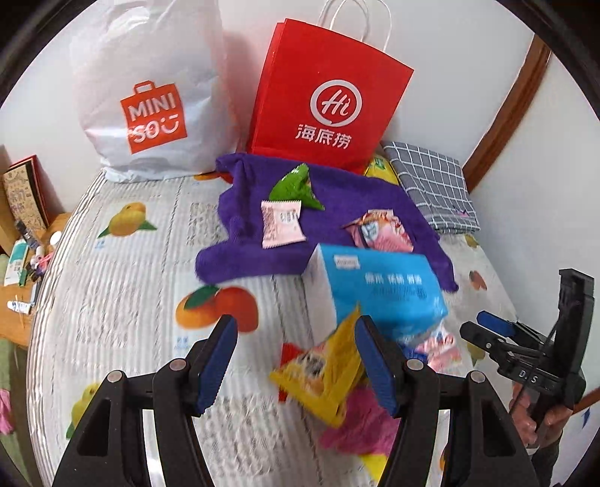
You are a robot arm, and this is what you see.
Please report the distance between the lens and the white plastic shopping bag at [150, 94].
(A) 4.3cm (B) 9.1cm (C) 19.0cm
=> (C) 19.0cm
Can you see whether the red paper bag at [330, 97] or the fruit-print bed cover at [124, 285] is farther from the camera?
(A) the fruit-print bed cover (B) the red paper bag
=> (B) the red paper bag
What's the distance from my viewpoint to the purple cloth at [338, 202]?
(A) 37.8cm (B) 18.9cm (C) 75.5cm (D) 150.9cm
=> (A) 37.8cm
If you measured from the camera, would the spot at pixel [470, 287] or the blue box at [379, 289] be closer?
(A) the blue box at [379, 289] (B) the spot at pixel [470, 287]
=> (A) the blue box at [379, 289]
